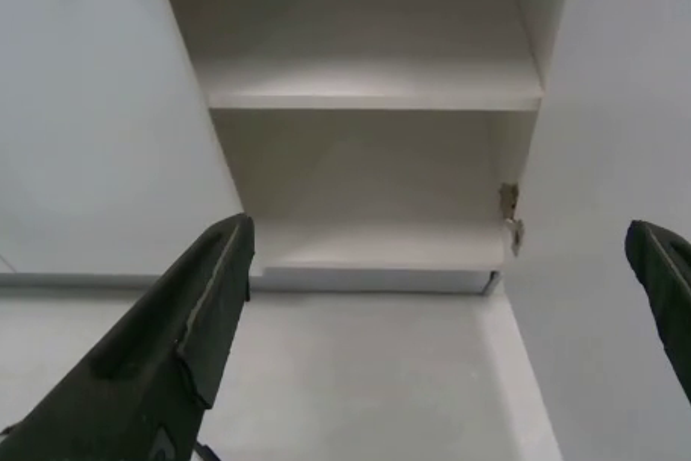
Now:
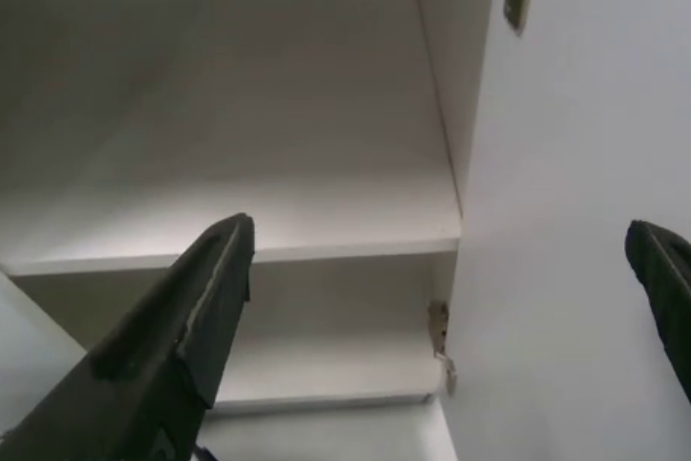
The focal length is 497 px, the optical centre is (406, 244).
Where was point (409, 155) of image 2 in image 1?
[500, 51]
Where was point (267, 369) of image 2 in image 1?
[359, 240]
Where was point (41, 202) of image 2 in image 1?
[227, 63]
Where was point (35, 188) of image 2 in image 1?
[222, 55]
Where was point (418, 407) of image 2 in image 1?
[480, 297]
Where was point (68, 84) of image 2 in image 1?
out of view
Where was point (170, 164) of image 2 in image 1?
[318, 47]
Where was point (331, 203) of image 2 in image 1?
[442, 76]
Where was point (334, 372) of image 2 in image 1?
[413, 246]
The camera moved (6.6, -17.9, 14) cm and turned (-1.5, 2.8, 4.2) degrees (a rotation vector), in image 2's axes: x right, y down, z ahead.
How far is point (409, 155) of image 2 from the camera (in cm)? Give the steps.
In image 1: (500, 51)
Lens distortion: small
Without the rotation = (500, 51) rotated by (1.5, -2.8, -4.2) degrees = (461, 32)
Parallax in y = 32 - 155 = -123 px
Pixels from centre = 32 - 244 = -212 px
Depth = (focal length * move down - pixels from centre * move ahead) / parallax = (497 * (-17.9) - (-212) * 14) / (-123) = (-8896.3 - (-2968)) / (-123) = -5928.3 / (-123) = 48.2 cm
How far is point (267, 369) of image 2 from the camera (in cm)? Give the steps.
In image 1: (359, 240)
Lens distortion: small
Without the rotation = (359, 240) rotated by (1.5, -2.8, -4.2) degrees = (334, 231)
Parallax in y = 231 - 369 = -138 px
Pixels from centre = 231 - 244 = -13 px
Depth = (focal length * move down - pixels from centre * move ahead) / parallax = (497 * (-17.9) - (-13) * 14) / (-138) = (-8896.3 - (-182)) / (-138) = -8714.3 / (-138) = 63.1 cm
